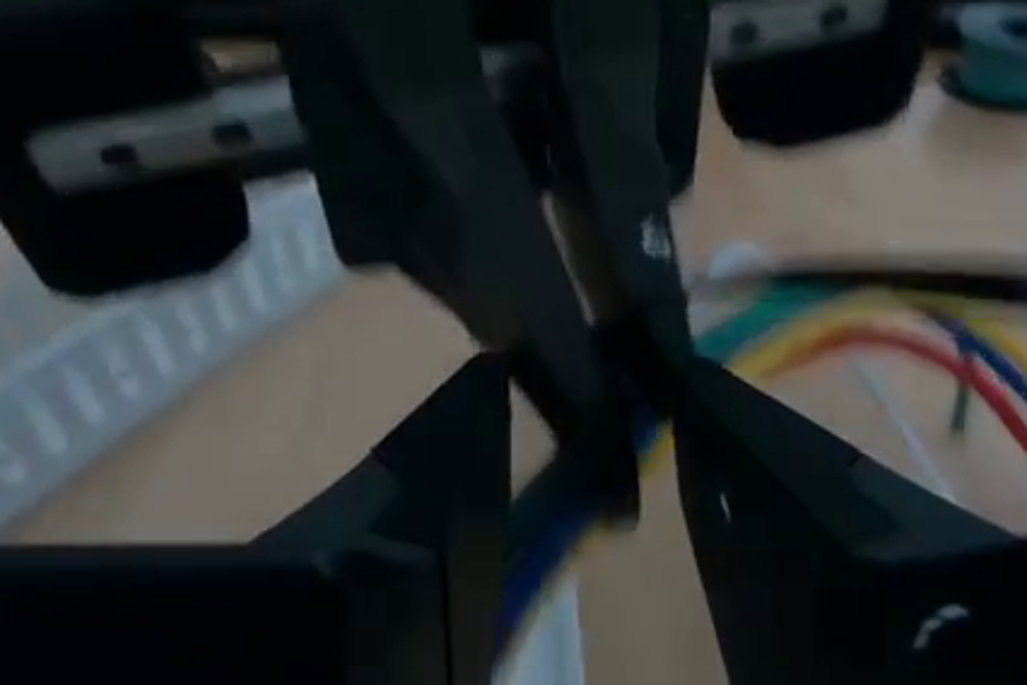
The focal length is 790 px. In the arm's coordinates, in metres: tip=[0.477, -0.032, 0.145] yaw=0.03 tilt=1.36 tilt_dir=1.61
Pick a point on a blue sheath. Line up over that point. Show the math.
Blue sheath: at (550, 531)
Where the gripper would land: (580, 413)
Offset right in the image ≈ -0.005 m
Offset up in the image ≈ -0.012 m
Image right, in the arm's axes = (cos(yaw), sin(yaw)) = (cos(0.03), sin(0.03)) = (1.000, 0.030)
Image up, in the arm's axes = (-sin(yaw), cos(yaw)) = (-0.030, 1.000)
Move = offset right × image right + offset up × image up = -0.005 × (1.000, 0.030) + (-0.012) × (-0.030, 1.000) = (-0.005, -0.012) m
Target = tip + move = (0.477, -0.032) + (-0.005, -0.012) = (0.472, -0.044) m
Length of the move = √((-0.005)² + (-0.012)²) = 0.013 m
Lined up before the move (within 0.02 m)? 0.013 < 0.02, so yes
